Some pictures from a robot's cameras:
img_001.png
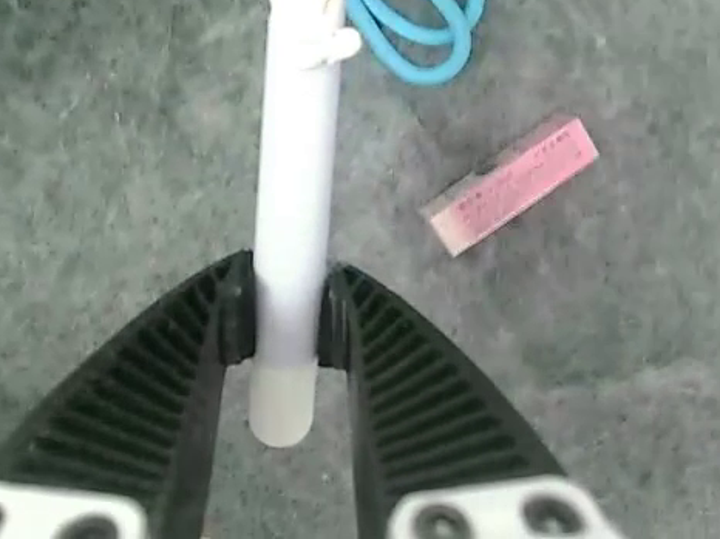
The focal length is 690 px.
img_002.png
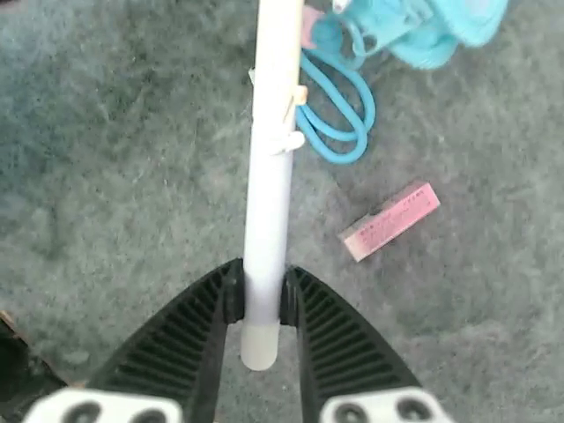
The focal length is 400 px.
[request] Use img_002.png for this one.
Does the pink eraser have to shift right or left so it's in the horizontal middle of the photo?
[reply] left
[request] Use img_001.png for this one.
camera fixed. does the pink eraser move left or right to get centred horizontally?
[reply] left
